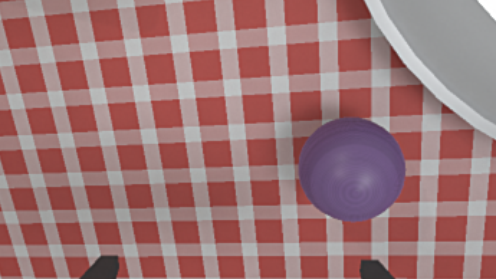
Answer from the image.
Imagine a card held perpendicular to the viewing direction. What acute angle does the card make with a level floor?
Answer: 23 degrees
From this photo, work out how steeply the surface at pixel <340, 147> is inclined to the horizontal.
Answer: 51 degrees
